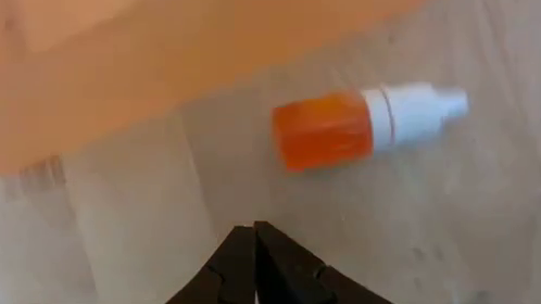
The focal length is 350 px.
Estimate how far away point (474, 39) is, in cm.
9.6
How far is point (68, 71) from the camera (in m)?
0.124
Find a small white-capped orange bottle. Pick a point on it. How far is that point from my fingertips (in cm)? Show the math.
Where the fingertips would meet: pixel (254, 234), depth ≈ 10.9 cm
Small white-capped orange bottle: pixel (334, 128), depth ≈ 9.7 cm
Forward = object depth − fingertip depth = 9.7 − 10.9 = -1.2 cm
Right of the fingertips ≈ 2.1 cm
Down from the fingertips ≈ -3.1 cm
Straight-line distance = √(forward² + right² + down²) = √((-1.2)² + 2.1² + (-3.1)²) = 3.9 cm
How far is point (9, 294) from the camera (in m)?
0.127
